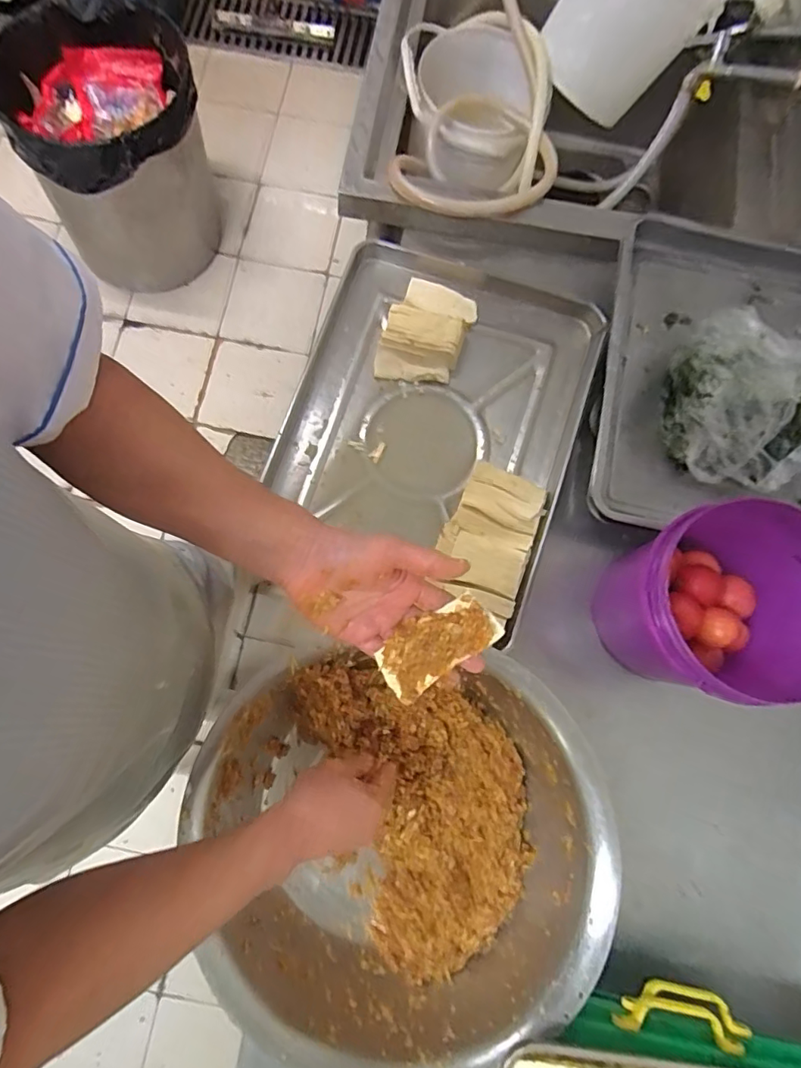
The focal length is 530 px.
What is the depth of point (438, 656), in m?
0.452
